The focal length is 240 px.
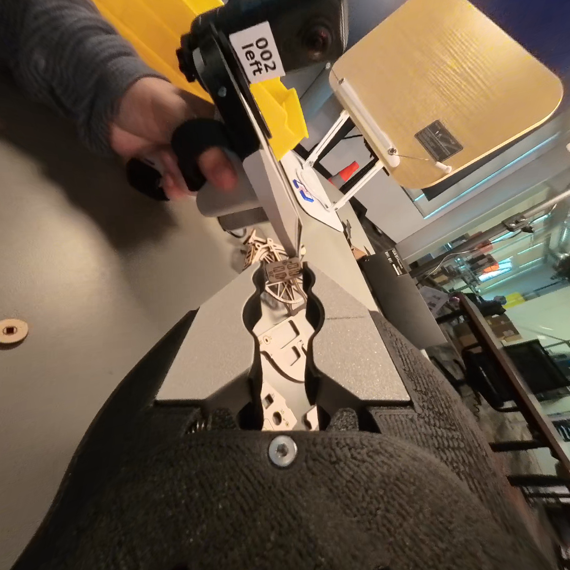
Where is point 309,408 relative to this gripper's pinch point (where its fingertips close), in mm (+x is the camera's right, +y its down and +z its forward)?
(22, 124, 61)

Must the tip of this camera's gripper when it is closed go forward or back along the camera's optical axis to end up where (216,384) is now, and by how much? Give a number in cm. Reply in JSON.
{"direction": "back", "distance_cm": 8.6}

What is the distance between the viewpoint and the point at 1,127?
0.150 metres

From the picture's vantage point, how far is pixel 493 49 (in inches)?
14.73

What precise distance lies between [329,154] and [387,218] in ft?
7.460

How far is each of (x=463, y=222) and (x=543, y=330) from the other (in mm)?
2662

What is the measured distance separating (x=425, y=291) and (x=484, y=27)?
220.0 cm

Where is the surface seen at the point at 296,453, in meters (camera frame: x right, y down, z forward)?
(0.002, 0.036, 0.050)

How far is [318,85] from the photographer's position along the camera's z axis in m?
2.315

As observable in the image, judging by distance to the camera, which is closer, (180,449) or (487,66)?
(180,449)

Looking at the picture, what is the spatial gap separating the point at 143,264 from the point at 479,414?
4525 millimetres

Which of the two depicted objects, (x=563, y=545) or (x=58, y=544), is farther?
(x=563, y=545)

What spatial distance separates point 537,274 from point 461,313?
4.651 m

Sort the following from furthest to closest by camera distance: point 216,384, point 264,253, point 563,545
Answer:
point 563,545, point 264,253, point 216,384

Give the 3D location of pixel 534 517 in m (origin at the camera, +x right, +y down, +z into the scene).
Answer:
(2.849, 2.646, 2.727)

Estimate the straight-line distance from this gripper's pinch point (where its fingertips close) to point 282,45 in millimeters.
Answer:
159

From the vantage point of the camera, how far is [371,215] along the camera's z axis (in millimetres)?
4316

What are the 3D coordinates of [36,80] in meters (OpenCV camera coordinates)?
(-0.157, -0.129, 0.151)

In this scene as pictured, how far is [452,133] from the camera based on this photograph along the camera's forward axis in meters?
0.383

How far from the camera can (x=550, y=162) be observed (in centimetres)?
378.6

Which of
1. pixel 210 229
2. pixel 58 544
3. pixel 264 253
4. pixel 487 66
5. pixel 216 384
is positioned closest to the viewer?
pixel 58 544

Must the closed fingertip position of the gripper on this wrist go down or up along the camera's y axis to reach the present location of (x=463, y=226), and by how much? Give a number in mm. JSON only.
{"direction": "up", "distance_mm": 1074}

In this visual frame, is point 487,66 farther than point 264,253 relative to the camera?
Yes

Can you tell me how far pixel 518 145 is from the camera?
12.313 feet

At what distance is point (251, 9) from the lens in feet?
0.516

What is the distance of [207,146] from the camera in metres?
0.143

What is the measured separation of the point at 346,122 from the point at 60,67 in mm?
1611
